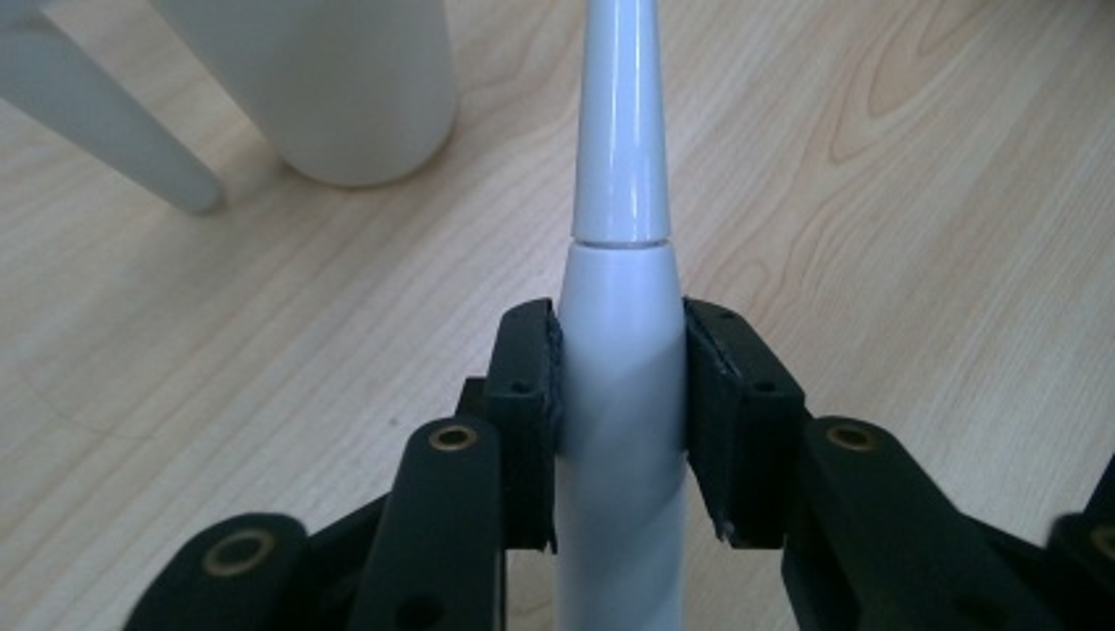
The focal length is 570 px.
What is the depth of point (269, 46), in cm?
13.6
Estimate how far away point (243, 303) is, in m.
0.194
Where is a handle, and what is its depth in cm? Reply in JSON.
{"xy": [619, 214], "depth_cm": 8.9}
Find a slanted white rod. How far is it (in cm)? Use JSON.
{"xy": [106, 119], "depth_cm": 14.9}
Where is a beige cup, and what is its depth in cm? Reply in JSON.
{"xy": [356, 90], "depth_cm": 15.8}
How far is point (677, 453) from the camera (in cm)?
9.6
